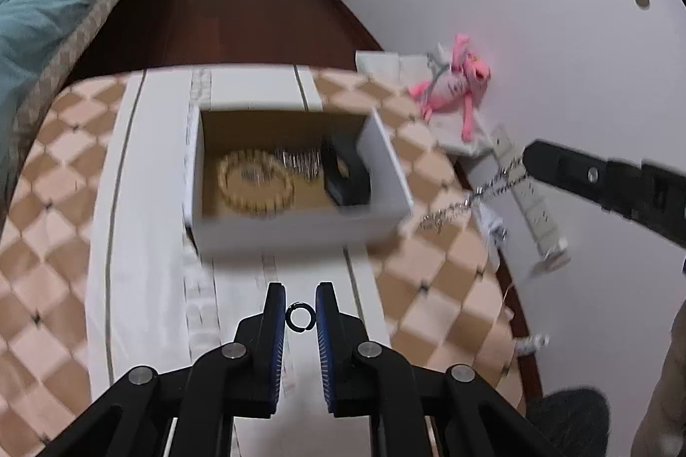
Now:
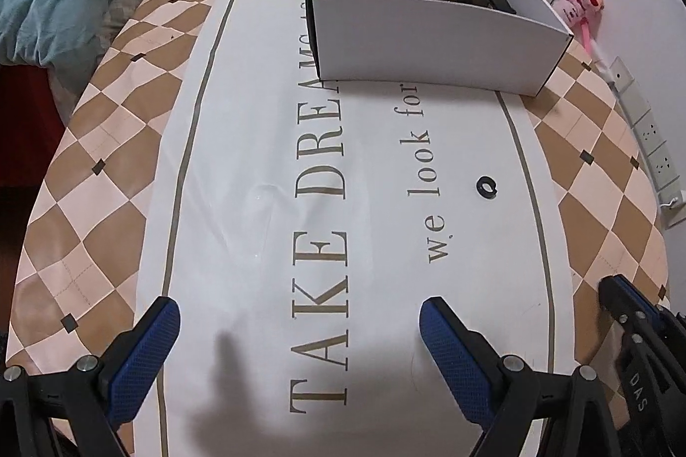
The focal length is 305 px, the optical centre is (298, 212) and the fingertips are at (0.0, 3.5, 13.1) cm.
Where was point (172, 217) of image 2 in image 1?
[108, 374]
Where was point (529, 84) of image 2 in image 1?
[373, 239]
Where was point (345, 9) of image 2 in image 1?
[217, 233]
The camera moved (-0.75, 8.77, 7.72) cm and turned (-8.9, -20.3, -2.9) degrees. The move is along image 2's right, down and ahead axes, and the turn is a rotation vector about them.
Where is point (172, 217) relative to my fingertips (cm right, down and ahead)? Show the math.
In image 1: (108, 374)
Lens distortion: too large to triangulate
Estimated depth ≈ 17.3 cm
Right of the camera ≈ -7.6 cm
Down from the camera ≈ 0.3 cm
From the fingertips = (right, down, depth) − fingertips = (-7.6, 0.3, 17.3) − (0.0, 3.5, 13.1) = (-7.6, -3.2, 4.2) cm
Between the fingers? no
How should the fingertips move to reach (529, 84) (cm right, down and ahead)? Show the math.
In image 1: (373, 239)
Lens distortion: too large to triangulate
Estimated depth ≈ 16.5 cm
Right of the camera ≈ 17.4 cm
Down from the camera ≈ -9.7 cm
From the fingertips = (right, down, depth) − fingertips = (17.4, -9.7, 16.5) − (0.0, 3.5, 13.1) = (17.4, -13.2, 3.4) cm
Between the fingers? no
